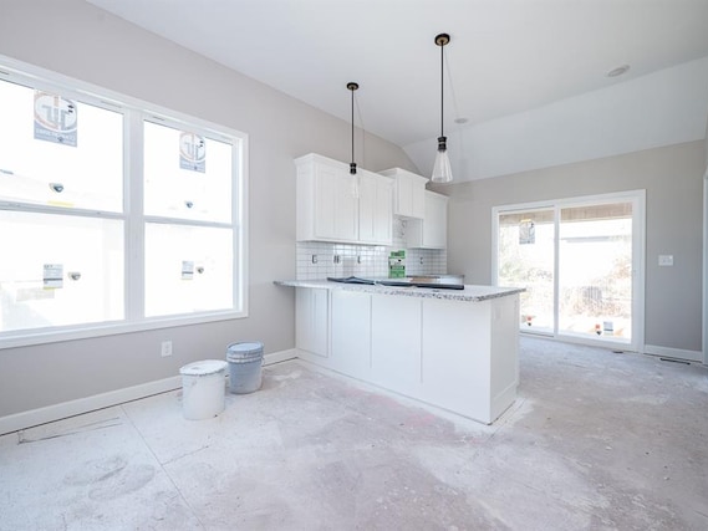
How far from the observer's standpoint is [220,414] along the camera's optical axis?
2.52m

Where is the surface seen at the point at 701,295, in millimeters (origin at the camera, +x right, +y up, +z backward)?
(4041, -346, -3657)

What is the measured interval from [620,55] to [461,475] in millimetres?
3809

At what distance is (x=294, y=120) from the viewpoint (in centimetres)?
392

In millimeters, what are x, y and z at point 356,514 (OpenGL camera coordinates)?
(14, -1153, -1513)

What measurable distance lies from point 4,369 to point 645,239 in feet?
21.0

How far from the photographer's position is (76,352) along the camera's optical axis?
8.36 feet

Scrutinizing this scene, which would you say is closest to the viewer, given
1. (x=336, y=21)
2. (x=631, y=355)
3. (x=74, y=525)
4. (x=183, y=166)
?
(x=74, y=525)

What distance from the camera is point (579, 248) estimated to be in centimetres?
454

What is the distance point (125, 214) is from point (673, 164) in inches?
233

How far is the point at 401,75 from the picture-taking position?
133 inches

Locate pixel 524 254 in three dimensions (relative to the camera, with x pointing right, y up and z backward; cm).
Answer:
(269, 18, -504)

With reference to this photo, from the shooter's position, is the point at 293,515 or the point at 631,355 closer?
the point at 293,515

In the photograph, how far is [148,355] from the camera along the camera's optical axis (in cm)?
289

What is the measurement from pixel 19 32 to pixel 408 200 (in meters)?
4.09

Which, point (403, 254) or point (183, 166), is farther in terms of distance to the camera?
point (403, 254)

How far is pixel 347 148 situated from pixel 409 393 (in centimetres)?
330

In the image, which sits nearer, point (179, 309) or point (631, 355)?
point (179, 309)

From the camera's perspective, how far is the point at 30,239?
2453 millimetres

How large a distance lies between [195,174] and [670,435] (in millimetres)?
4373

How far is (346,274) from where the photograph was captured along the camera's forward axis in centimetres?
453

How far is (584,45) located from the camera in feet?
9.24

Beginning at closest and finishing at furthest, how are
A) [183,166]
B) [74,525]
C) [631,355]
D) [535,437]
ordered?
1. [74,525]
2. [535,437]
3. [183,166]
4. [631,355]
